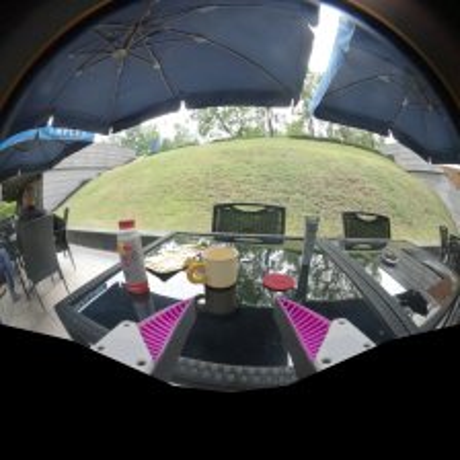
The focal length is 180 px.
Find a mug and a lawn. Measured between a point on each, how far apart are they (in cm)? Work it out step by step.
Mug: at (218, 265), depth ≈ 40.1 cm
Lawn: at (177, 189), depth ≈ 385.0 cm
Gap in the image plane ≈ 150.9 cm
Depth gap = 385.0 − 40.1 = 344.9 cm
Straight-line distance = √(gap in the image plane² + depth gap²) = √(150.9² + 344.9²) = 376.5 cm
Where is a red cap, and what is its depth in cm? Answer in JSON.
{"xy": [130, 222], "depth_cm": 36.3}
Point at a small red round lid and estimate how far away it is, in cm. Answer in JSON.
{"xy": [276, 282], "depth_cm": 45.2}
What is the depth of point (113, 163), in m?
5.082
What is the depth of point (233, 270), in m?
0.419
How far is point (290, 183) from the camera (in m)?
3.644
